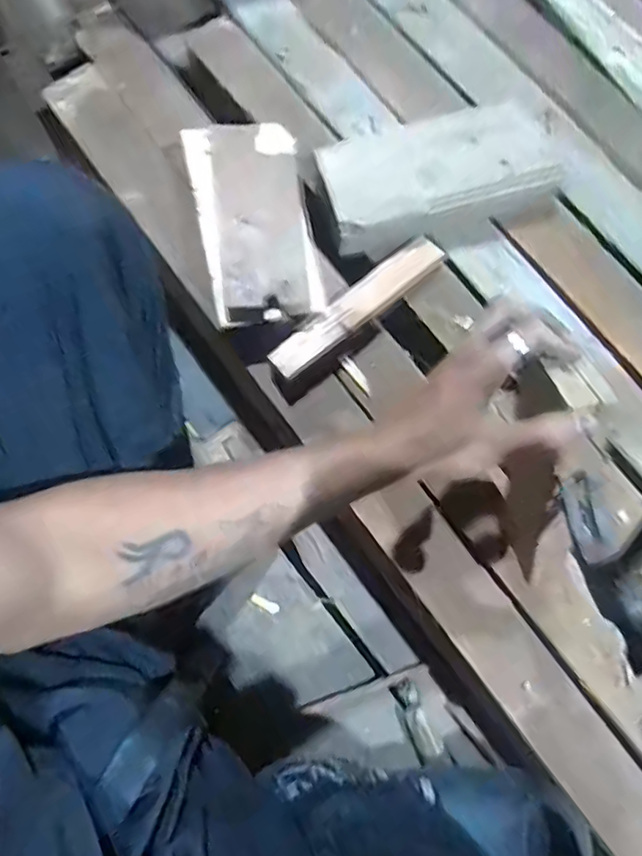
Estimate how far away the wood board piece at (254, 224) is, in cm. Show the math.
Endpoints: (222, 125), (262, 321)
Real size ~ 20.1 cm
Apparent size = sqrt((262 - 222)**2 + (321 - 125)**2) = 200 px
Focal length ~ 550 px
Distance = focal length * real size / apparent size = 550 * 20.1 / 200 = 55.3 cm
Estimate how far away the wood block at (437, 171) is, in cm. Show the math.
Endpoints: (330, 205), (555, 142)
Real size ~ 25.2 cm
Apparent size = sqrt((555 - 330)**2 + (205 - 142)**2) = 234 px
Distance = focal length * real size / apparent size = 550 * 25.2 / 234 = 59.2 cm
